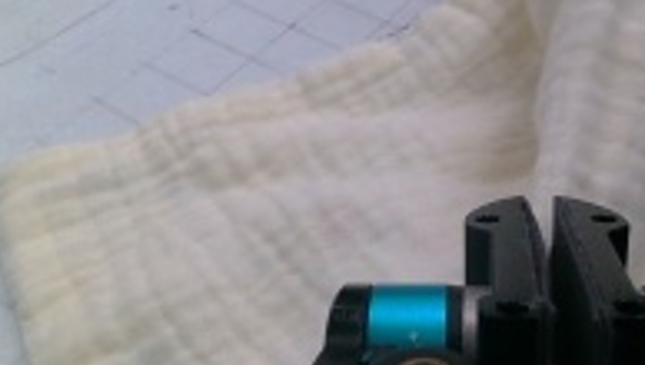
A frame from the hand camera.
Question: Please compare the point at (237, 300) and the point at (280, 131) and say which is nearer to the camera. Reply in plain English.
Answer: The point at (237, 300).

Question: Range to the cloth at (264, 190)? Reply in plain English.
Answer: That's 198 mm.

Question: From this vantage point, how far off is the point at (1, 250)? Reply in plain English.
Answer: Close to 191 mm.

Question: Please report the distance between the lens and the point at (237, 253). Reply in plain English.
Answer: It's roughly 184 mm from the lens.

